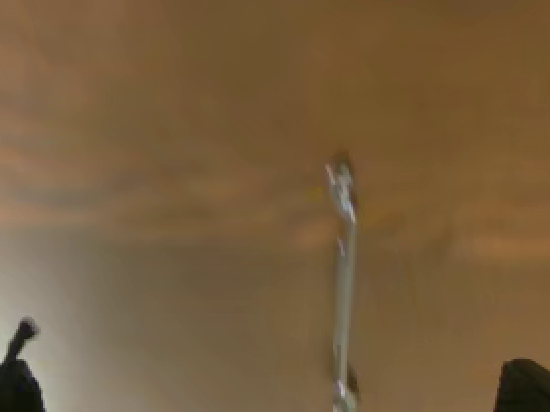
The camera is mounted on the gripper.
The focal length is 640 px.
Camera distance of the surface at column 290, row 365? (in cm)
Approximately 40.3 cm.
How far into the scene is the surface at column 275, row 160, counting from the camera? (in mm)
About 385 mm from the camera.
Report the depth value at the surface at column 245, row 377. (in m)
0.397 m from the camera.
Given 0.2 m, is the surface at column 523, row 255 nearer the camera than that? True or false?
False
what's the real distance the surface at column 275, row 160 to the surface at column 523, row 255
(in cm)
approx 18.0 cm
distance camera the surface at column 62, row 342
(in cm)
Approximately 37.2 cm.
